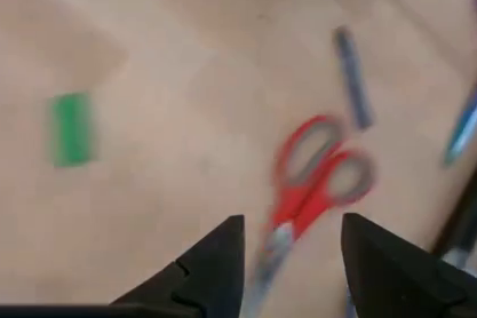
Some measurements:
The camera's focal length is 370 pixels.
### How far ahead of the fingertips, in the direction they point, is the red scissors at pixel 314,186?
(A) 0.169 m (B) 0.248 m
A

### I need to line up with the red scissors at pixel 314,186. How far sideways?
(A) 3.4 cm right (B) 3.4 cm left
A

